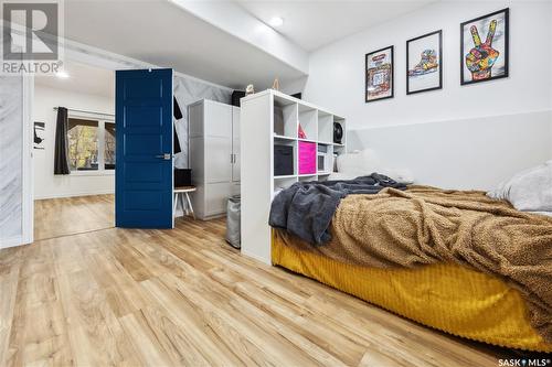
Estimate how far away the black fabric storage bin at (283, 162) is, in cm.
203.1
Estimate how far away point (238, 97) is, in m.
4.055
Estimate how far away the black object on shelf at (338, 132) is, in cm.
295.5
